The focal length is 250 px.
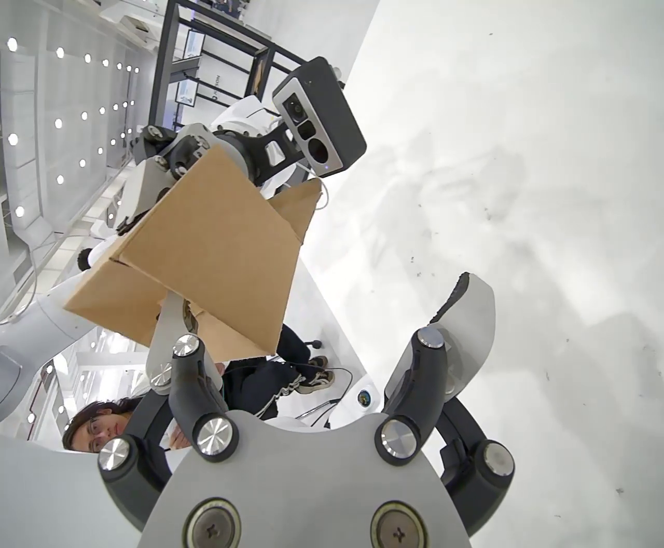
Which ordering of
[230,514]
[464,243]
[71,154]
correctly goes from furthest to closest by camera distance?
1. [71,154]
2. [464,243]
3. [230,514]

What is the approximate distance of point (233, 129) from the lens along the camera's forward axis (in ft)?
0.78

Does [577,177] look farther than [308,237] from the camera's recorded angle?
No

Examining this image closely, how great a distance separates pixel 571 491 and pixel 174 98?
557.4 cm

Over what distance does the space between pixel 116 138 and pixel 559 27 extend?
694.6 cm

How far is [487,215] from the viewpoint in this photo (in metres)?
0.23

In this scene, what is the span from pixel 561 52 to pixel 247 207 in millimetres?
298

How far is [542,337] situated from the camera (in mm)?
186

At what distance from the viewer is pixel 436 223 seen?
28.4cm

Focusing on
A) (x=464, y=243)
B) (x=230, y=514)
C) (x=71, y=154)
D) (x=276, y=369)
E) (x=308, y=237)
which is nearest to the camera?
(x=230, y=514)

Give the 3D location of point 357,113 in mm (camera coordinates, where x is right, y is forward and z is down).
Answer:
(69, 436, -282)

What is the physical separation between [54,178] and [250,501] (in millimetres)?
6046

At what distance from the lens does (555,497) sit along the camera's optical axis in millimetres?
160

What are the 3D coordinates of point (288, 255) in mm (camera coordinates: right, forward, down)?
(-20, 157, -10)

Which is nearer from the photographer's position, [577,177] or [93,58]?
[577,177]

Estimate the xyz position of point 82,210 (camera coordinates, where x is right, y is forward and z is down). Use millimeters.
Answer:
(-4458, 4597, -1171)

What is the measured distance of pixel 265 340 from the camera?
130mm

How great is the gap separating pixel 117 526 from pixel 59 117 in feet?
19.07

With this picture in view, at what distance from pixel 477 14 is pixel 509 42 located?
7.2 cm

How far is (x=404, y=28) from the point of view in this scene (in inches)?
13.80

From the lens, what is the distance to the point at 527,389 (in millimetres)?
190

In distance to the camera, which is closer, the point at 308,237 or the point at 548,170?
the point at 548,170

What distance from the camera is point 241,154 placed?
0.732 feet
